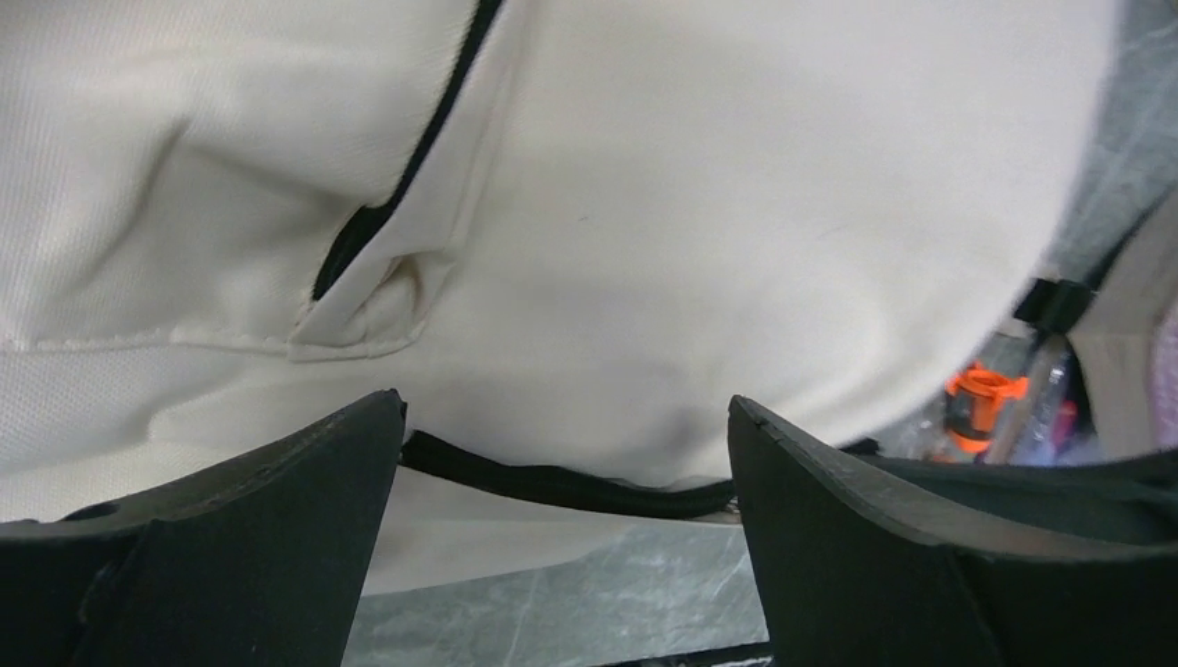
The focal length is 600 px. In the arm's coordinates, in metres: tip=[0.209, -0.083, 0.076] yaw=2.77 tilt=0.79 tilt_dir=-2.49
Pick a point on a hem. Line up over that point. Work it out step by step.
Hem: pixel (556, 487)
Where the gripper would land: (515, 372)
Offset right in the picture ~ 0.009 m
Offset up in the picture ~ -0.034 m
Picture right, in the arm's axes = (cos(yaw), sin(yaw)) = (cos(2.77), sin(2.77)) = (-0.932, 0.363)
Picture up, in the arm's axes = (-sin(yaw), cos(yaw)) = (-0.363, -0.932)
Move = offset right * picture right + offset up * picture up = 0.009 * (-0.932, 0.363) + (-0.034) * (-0.363, -0.932) = (0.004, 0.035) m
Goal = tip + move = (0.209, -0.083) + (0.004, 0.035) = (0.213, -0.048) m
Length of the move = sqrt(0.004**2 + 0.035**2) = 0.035 m
Lined up to begin with (within 0.02 m)? 0.035 >= 0.02, so no
